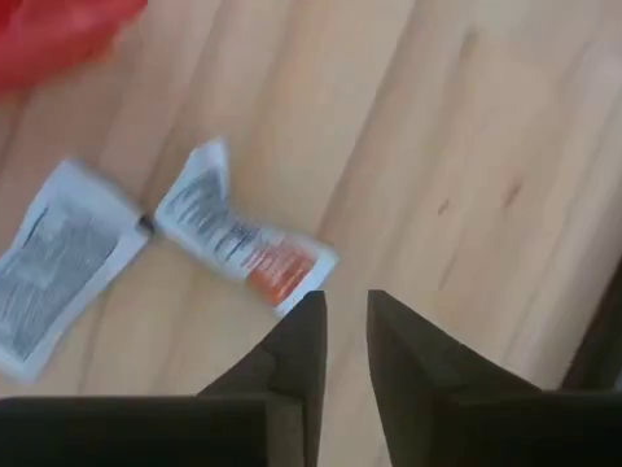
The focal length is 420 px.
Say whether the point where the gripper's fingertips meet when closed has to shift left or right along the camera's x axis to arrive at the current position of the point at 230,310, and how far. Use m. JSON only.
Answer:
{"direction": "left", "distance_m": 0.037}

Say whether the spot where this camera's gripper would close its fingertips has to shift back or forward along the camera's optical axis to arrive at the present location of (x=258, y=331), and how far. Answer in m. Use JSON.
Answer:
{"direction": "forward", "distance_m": 0.034}

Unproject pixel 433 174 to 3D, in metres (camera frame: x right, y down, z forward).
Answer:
(0.044, -0.021, 0.150)

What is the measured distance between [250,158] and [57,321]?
0.076 metres

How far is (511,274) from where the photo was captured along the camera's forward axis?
0.166 metres

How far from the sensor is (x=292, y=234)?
0.461 feet

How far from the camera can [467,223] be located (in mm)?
157

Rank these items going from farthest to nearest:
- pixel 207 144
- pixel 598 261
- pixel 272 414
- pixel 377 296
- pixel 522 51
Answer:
pixel 598 261
pixel 522 51
pixel 207 144
pixel 377 296
pixel 272 414

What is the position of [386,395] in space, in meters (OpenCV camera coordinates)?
(0.016, 0.034, 0.087)

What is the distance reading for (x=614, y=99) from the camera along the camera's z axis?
16.5 centimetres

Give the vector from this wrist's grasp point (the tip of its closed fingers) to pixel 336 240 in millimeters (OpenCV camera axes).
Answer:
(-2, -17, 36)

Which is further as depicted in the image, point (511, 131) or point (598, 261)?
point (598, 261)

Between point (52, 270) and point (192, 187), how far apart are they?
0.154ft

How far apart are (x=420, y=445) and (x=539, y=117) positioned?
13.7 cm

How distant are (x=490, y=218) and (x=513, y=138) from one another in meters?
0.031

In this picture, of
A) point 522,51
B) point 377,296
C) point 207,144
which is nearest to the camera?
point 377,296

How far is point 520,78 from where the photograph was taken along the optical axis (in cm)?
15.3

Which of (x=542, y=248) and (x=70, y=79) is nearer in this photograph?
(x=70, y=79)

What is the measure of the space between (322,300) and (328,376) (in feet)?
0.221

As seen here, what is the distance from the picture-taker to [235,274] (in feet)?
0.444

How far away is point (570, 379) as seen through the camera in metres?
0.181

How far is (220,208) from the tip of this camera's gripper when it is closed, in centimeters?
5.1

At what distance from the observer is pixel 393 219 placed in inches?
5.87

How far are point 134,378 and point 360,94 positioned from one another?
11.8cm

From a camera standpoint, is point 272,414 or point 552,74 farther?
point 552,74

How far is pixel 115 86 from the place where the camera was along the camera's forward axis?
0.395 feet

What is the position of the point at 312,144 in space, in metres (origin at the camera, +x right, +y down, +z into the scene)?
(0.001, -0.029, 0.138)
